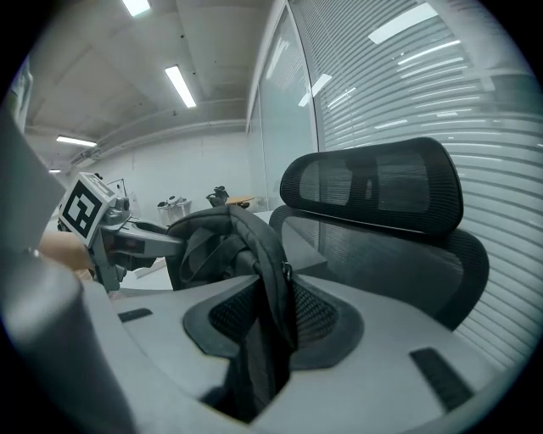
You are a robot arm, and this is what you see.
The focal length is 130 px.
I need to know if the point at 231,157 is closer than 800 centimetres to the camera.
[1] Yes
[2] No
[1]
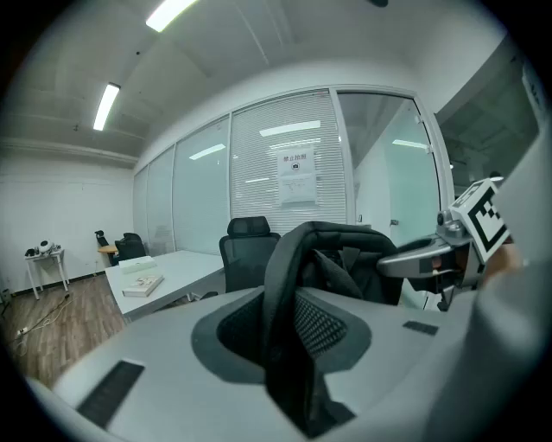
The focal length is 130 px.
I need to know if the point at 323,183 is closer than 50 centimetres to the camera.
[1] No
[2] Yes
[1]
